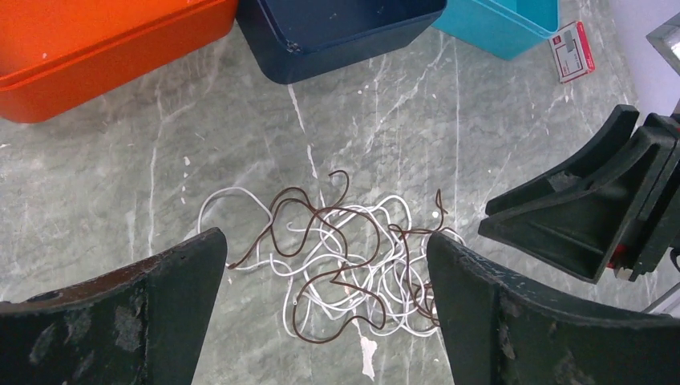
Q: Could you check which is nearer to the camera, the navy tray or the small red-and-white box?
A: Should be the navy tray.
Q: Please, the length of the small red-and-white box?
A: About 7 centimetres, I think.
